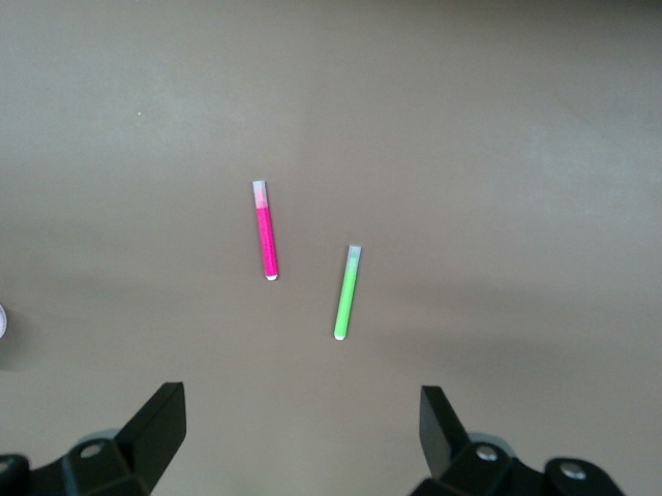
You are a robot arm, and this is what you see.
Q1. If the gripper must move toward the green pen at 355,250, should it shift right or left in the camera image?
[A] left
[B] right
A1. B

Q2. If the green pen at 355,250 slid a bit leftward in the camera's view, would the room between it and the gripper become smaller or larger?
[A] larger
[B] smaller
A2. B

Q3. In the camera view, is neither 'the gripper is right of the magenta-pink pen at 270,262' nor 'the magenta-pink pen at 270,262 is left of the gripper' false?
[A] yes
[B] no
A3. A

